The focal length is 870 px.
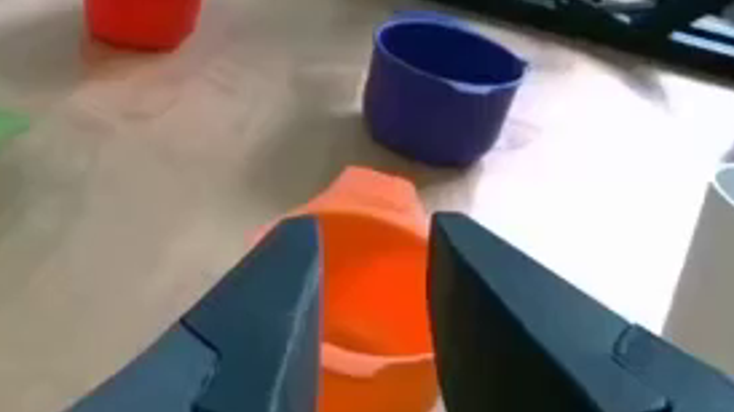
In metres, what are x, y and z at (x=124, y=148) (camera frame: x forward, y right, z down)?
(0.410, -0.117, -0.028)

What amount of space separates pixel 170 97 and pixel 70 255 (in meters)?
0.152

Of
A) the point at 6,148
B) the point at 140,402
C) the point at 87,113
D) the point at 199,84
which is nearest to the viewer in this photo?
the point at 140,402

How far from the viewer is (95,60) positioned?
47.9cm

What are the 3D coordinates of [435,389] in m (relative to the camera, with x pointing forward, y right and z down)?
(0.285, 0.021, 0.057)

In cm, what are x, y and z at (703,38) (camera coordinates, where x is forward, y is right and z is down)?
(71.1, 26.9, -13.6)

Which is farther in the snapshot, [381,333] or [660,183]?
[660,183]

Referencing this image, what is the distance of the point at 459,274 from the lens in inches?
3.57

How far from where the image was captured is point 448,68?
0.500 m

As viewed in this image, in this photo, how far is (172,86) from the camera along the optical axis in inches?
18.75

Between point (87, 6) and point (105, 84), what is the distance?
0.068 meters

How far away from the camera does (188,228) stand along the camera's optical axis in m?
0.368

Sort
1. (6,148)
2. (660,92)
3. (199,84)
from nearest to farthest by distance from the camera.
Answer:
(6,148), (199,84), (660,92)

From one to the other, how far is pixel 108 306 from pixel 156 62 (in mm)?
217

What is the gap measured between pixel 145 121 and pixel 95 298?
5.50 inches

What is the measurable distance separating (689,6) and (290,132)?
0.386 m

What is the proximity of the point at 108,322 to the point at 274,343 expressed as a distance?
9.97 inches

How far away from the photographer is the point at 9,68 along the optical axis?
17.71 inches

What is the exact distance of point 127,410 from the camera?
6.2 centimetres

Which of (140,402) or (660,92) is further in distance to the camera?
(660,92)

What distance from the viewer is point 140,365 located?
0.069 metres

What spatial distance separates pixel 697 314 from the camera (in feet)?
1.127

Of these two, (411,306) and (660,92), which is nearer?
(411,306)
